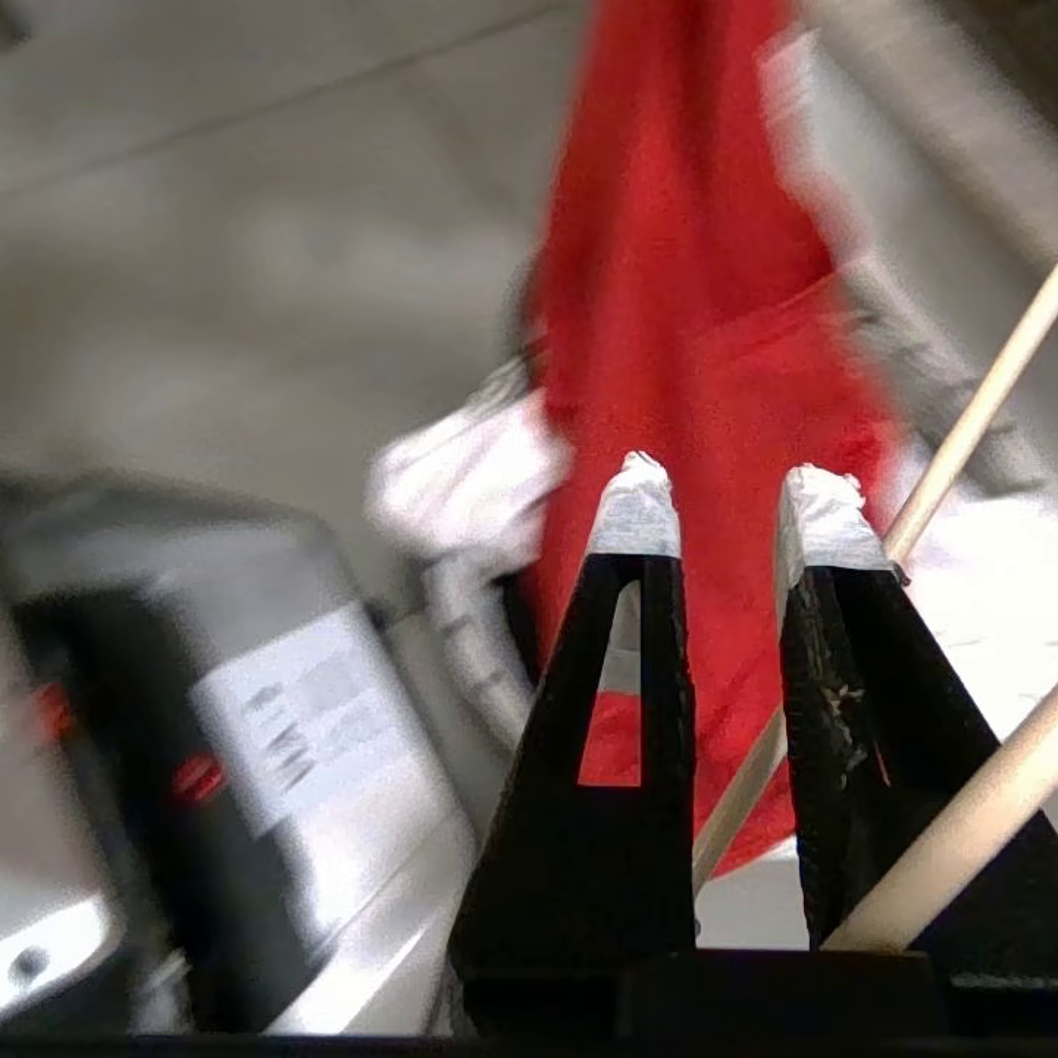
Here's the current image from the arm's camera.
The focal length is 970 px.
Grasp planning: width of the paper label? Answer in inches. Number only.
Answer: 4.2
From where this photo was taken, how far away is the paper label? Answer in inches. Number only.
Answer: 22.8
